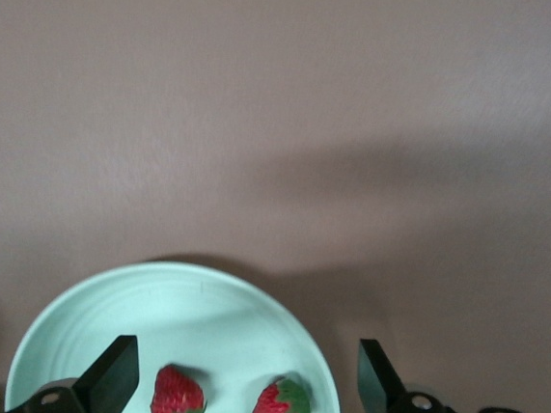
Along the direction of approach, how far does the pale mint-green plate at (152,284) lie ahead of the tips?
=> 2.4 inches
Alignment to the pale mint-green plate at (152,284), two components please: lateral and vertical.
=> 2.4 inches left and 0.7 inches up
